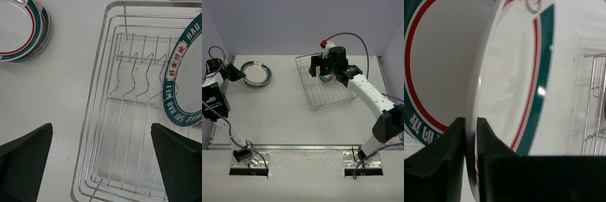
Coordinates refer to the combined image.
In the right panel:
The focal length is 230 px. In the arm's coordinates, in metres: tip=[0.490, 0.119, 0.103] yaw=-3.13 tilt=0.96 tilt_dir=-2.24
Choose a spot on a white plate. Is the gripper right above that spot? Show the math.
White plate: at (519, 64)
Going straight down, the gripper lands at: (418, 103)
Offset right in the image ≈ 0.095 m
Offset up in the image ≈ 0.032 m
Image right, in the arm's axes = (cos(yaw), sin(yaw)) = (cos(-3.13), sin(-3.13)) = (-1.000, -0.012)
Image up, in the arm's axes = (-sin(yaw), cos(yaw)) = (0.012, -1.000)
Move = offset right * image right + offset up * image up = 0.095 * (-1.000, -0.012) + 0.032 * (0.012, -1.000) = (-0.095, -0.033) m
Goal = tip + move = (0.490, 0.119) + (-0.095, -0.033) = (0.395, 0.086) m
Length of the move = sqrt((-0.095)^2 + (-0.033)^2) = 0.101 m
Lined up (within 0.02 m)? 0.101 >= 0.02, so no
